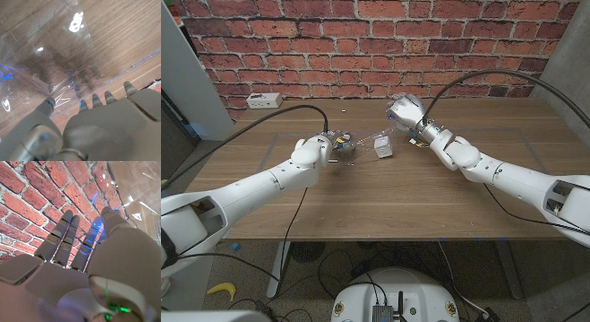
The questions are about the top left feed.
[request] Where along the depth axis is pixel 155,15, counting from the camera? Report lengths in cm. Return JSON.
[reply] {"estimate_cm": 12}
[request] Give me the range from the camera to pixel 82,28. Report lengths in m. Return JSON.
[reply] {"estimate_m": 0.09}
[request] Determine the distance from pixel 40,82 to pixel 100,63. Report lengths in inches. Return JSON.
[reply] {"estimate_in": 3}
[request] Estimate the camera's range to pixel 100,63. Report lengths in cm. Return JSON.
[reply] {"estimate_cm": 15}
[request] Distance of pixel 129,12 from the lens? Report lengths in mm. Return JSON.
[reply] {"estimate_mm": 99}
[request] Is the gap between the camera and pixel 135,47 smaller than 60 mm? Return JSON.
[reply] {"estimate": false}
